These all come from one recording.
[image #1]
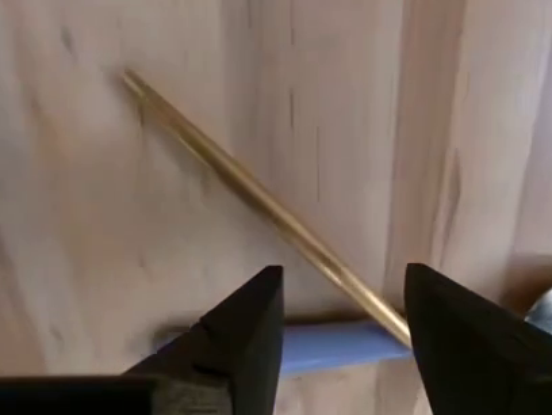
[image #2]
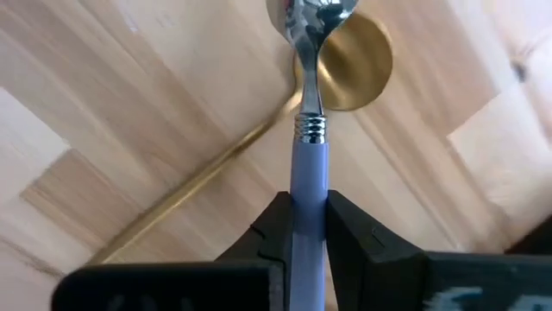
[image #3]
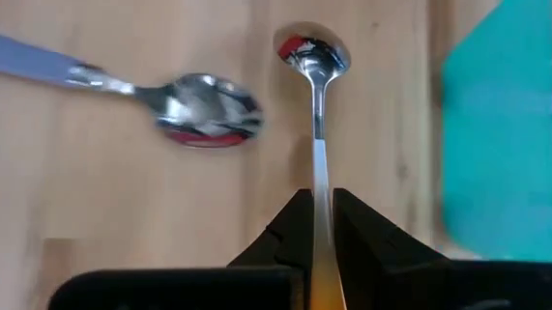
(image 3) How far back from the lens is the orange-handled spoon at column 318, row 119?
0.144 m
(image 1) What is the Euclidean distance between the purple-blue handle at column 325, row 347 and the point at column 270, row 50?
0.094 m
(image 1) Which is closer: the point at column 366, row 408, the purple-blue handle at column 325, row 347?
the purple-blue handle at column 325, row 347
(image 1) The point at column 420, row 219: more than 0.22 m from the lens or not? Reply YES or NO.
NO
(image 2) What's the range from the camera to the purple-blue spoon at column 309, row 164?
0.096 m
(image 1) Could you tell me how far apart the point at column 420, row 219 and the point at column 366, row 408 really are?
0.082 m
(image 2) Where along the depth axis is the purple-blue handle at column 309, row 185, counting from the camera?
0.096 m
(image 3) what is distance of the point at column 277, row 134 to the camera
0.150 m
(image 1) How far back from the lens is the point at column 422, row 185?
0.133 m
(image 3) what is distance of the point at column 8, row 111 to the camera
0.139 m
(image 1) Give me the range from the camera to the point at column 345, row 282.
0.136 m
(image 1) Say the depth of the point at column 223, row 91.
0.113 m
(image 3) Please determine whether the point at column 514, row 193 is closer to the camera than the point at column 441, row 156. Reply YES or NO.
YES
